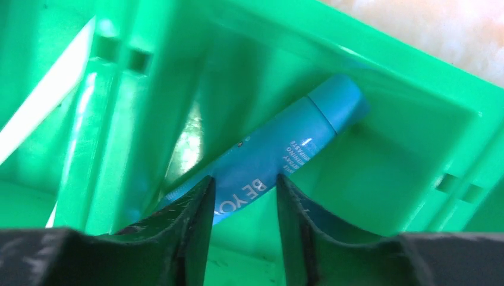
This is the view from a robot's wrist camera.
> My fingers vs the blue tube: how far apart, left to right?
Right: 19 mm.
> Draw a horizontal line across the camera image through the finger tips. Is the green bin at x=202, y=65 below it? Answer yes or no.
No.
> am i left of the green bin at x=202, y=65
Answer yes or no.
No.
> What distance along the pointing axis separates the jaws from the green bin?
47 mm.
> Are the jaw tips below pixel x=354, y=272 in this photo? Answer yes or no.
No.
